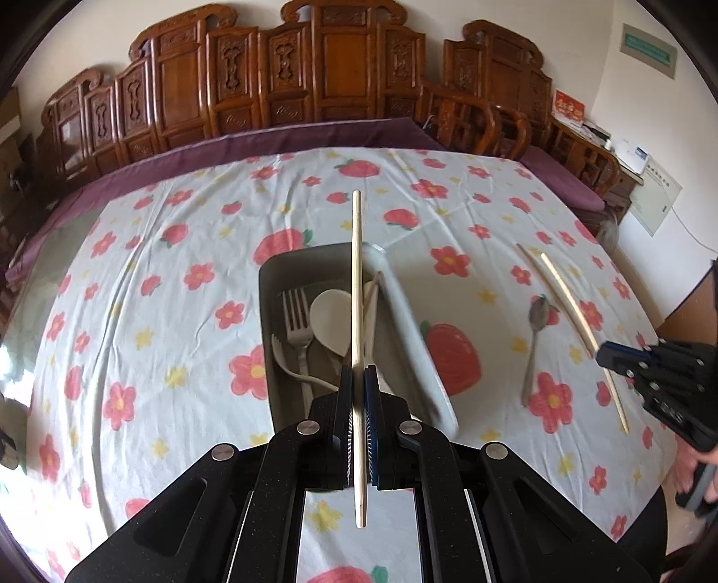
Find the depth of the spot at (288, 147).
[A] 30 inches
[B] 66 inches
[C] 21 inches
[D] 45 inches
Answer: A
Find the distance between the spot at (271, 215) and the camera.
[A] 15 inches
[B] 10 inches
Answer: A
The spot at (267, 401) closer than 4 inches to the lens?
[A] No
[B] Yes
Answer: A
